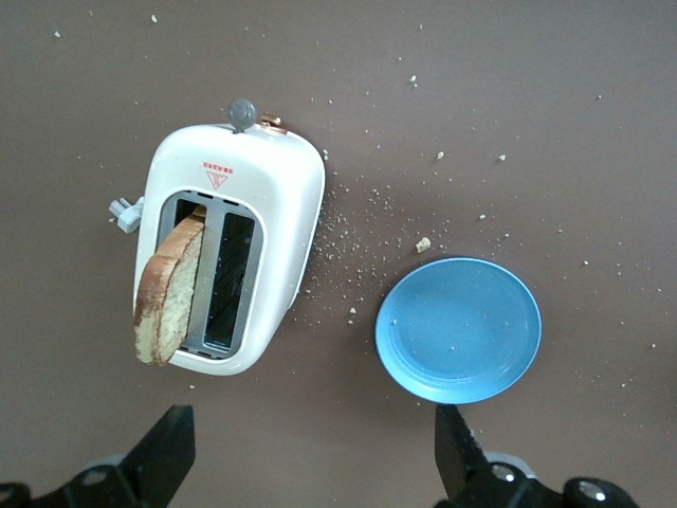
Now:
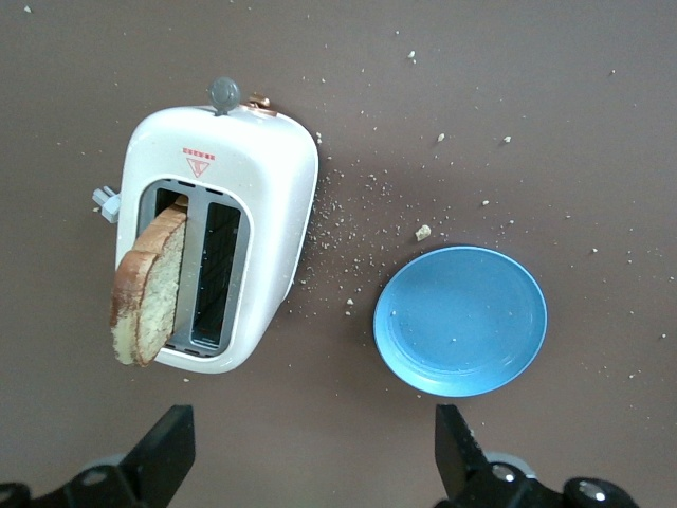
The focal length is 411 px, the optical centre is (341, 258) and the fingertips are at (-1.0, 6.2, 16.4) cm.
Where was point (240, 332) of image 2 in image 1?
[251, 336]
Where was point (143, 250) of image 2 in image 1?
[166, 255]
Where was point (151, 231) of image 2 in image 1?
[173, 238]
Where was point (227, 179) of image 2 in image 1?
[244, 191]
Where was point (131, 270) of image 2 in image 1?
[155, 273]
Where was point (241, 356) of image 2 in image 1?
[250, 359]
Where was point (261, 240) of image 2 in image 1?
[273, 248]
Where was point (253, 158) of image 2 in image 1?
[268, 172]
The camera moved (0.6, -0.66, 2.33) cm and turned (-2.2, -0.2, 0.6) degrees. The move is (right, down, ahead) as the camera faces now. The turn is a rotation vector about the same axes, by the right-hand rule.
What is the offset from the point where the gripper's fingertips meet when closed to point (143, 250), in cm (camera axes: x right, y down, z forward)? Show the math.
In image 1: (166, 255)
Lens distortion: small
Without the rotation = (166, 255) rotated by (2.2, 0.2, -0.6) degrees = (167, 241)
Parallax in x = 167 - 143 = 24 px
Pixels from centre = 167 - 341 = -174 px
Depth = (focal length · move right - pixels from centre · move ahead) / parallax = (411 · 0.6 - (-174) · 2.33) / 24 = (246.6 - (-405.42)) / 24 = 652.02 / 24 = 27.2 cm
Right of the camera = (x - centre x) · depth / focal length = (143 - 341) · 27.2 / 411 = -13.1 cm
Down from the camera = (y - centre y) · depth / focal length = (250 - 258) · 27.2 / 411 = -0.5 cm
Offset = (right, down, depth) - fingertips = (-13.1, -0.5, 27.2) - (-1.0, 6.2, 16.4) = (-12.1, -6.7, 10.8) cm
Would closing now pinch that exact spot? no
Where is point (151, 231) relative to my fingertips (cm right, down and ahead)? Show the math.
In image 1: (173, 238)
Lens distortion: small
Without the rotation = (173, 238) rotated by (2.2, 0.2, -0.6) degrees = (174, 224)
Parallax in x = 174 - 151 = 23 px
Pixels from centre = 174 - 341 = -167 px
Depth = (focal length · move right - pixels from centre · move ahead) / parallax = (411 · 0.6 - (-167) · 2.33) / 23 = (246.6 - (-389.11)) / 23 = 635.71 / 23 = 27.6 cm
Right of the camera = (x - centre x) · depth / focal length = (151 - 341) · 27.6 / 411 = -12.8 cm
Down from the camera = (y - centre y) · depth / focal length = (231 - 258) · 27.6 / 411 = -1.8 cm
Offset = (right, down, depth) - fingertips = (-12.8, -1.8, 27.6) - (-1.0, 6.2, 16.4) = (-11.8, -8.0, 11.2) cm
Would closing now pinch that exact spot? no
